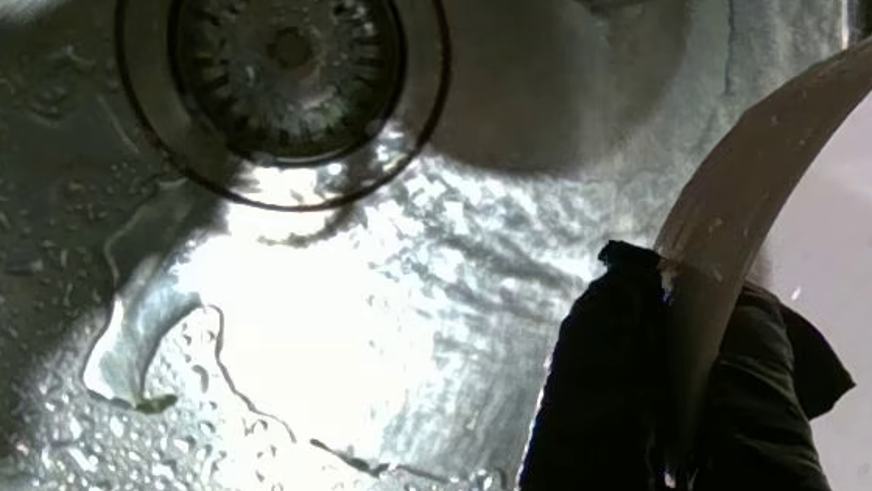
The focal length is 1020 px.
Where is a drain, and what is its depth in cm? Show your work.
Position in the image: (279, 14)
Endpoints: (119, 43), (444, 43)
Apparent size = 444 - 119 = 325 px
True size: about 11.5 cm
Depth = focal length * true size / apparent size = 1020 * 11.5 / 325 = 36.1 cm
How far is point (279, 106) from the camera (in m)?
0.374
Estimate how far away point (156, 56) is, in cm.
35.4
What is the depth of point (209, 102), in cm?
36.5
